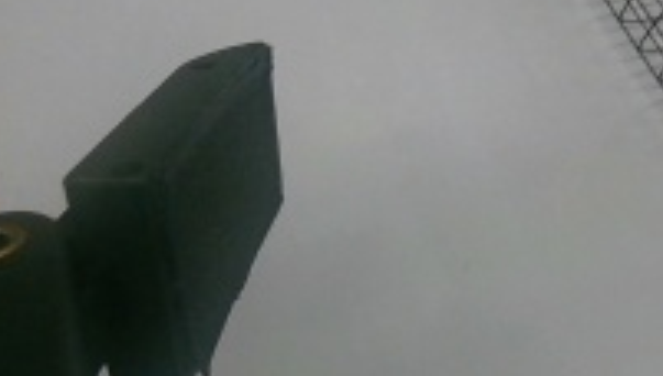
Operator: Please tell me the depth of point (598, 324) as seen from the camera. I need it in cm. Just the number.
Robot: 19.1
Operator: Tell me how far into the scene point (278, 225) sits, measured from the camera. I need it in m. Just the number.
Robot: 0.205
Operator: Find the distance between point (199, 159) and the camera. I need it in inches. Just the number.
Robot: 3.3
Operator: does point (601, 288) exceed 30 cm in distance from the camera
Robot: No
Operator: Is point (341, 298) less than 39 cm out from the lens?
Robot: Yes
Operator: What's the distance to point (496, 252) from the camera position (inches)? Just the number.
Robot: 7.9
